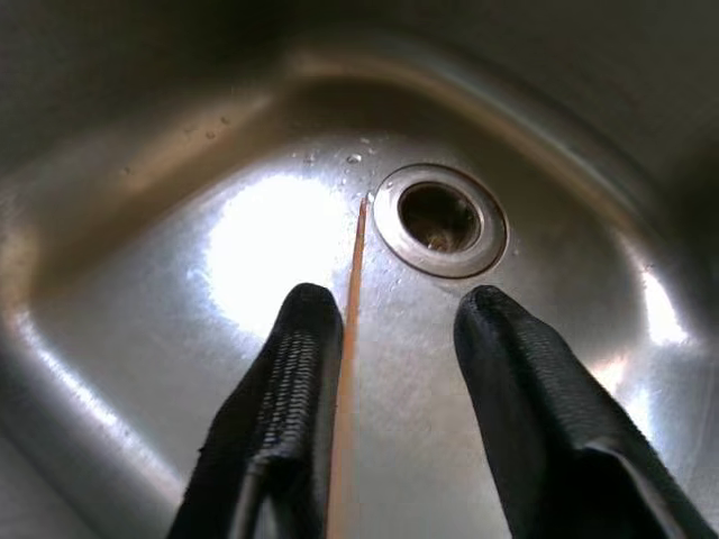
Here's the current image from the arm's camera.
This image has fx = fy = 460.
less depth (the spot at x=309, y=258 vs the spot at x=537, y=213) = spot at x=309, y=258
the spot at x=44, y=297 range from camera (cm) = 25.1
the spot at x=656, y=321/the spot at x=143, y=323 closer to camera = spot at x=143, y=323
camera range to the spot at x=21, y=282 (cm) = 25.0
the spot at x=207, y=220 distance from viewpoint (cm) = 29.2
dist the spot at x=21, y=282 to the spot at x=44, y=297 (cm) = 1.4
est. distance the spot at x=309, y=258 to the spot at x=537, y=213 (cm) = 18.3
